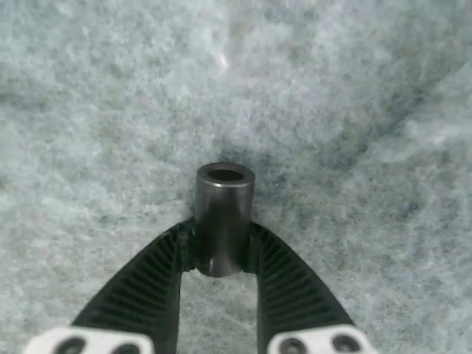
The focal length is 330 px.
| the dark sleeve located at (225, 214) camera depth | 0.103 m |
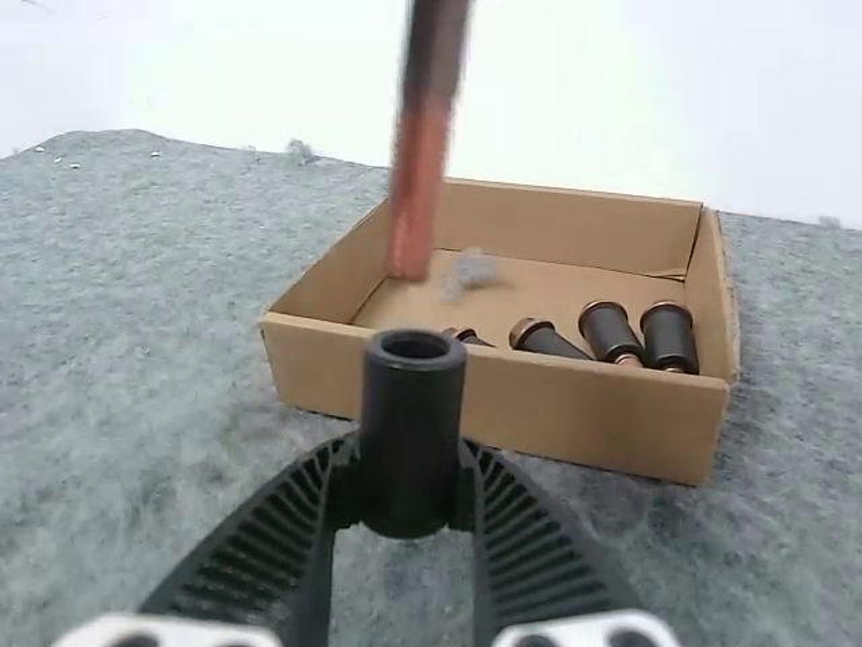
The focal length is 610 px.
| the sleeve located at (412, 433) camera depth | 0.105 m |
